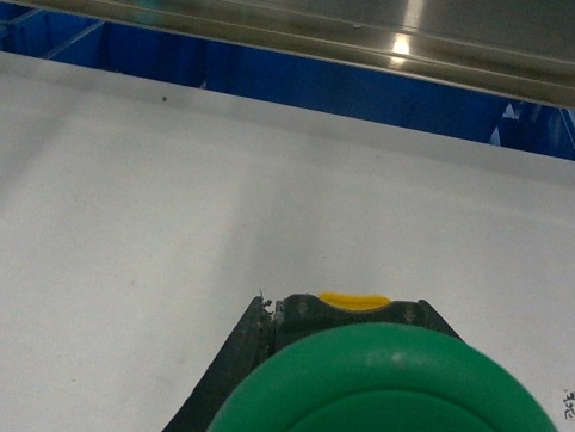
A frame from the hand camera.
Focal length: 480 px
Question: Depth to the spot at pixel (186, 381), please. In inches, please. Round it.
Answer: 11 inches

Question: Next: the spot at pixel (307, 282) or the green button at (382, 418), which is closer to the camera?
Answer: The green button at (382, 418)

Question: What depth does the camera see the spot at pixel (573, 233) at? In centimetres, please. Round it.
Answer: 38 centimetres

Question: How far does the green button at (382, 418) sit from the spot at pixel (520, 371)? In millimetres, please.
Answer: 284 millimetres

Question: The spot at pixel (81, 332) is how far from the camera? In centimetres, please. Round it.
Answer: 30 centimetres

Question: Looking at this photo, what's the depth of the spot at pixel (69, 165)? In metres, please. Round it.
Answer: 0.39 metres

